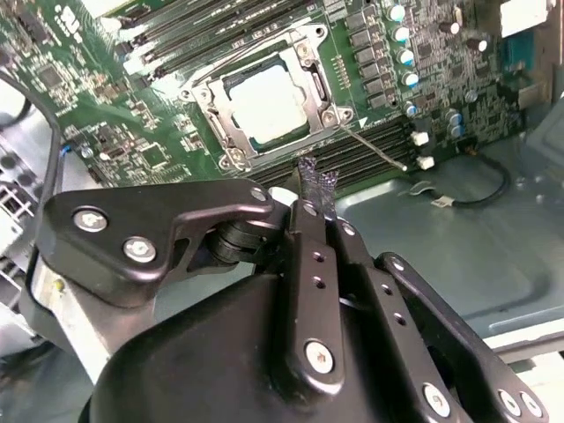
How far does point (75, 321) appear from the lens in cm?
6.9

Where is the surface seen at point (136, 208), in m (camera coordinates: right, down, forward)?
(-0.034, 0.000, 0.082)

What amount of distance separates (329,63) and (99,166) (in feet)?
0.59

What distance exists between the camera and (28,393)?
0.26m

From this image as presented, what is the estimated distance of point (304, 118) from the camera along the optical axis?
0.765ft

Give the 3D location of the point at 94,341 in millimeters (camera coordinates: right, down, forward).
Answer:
(-35, 25, 65)

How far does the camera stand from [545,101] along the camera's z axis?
0.694 ft

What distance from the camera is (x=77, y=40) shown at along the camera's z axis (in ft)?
0.69

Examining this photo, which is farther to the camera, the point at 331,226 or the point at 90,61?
the point at 90,61

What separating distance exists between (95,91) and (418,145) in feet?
0.72

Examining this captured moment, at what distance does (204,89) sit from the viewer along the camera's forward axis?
0.732 feet

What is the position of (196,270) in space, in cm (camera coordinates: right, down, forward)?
(-2.4, 1.7, 10.0)

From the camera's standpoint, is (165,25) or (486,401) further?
(165,25)

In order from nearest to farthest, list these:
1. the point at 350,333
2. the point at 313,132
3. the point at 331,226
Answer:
the point at 350,333 → the point at 331,226 → the point at 313,132

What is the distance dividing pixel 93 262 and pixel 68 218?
0.01 m

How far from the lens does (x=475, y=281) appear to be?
0.18 m

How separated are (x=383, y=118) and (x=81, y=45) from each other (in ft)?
0.66

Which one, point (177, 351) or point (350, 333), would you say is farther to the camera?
point (350, 333)

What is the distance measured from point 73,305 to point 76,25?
0.21 metres

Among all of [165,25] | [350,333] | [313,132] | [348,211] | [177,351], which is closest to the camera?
[177,351]

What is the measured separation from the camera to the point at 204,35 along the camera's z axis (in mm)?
209

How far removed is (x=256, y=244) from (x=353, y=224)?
0.509 ft

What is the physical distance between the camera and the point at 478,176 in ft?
0.77
